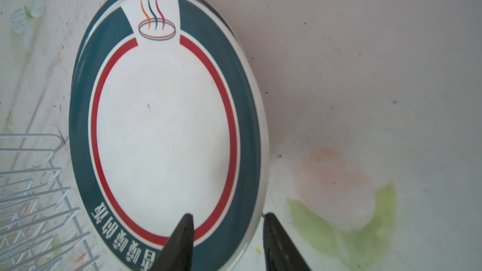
lateral correction for the plate located at column 168, row 127	left
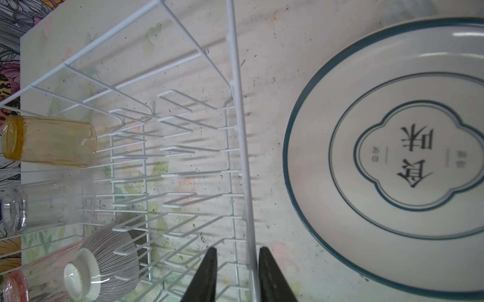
lateral correction for the white plate located at column 384, row 154	right
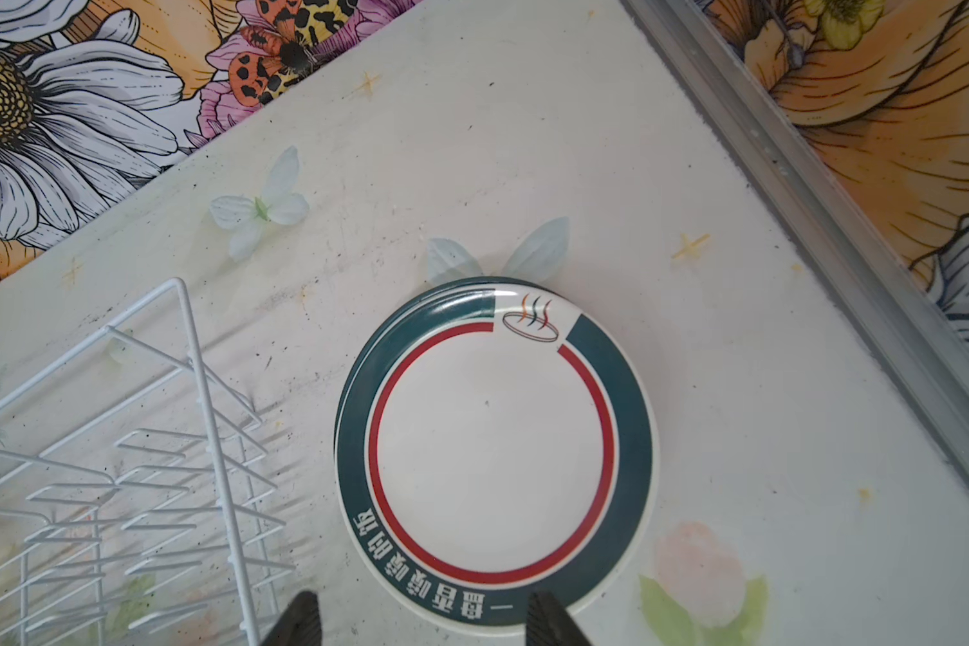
lateral correction for the plate located at column 496, row 439	right
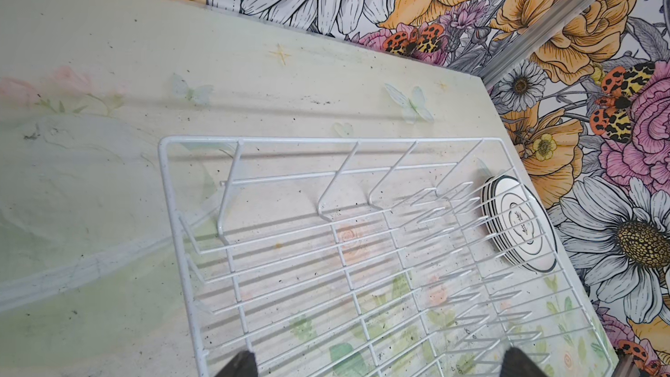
lateral correction for the dish rack located at column 345, row 270	left
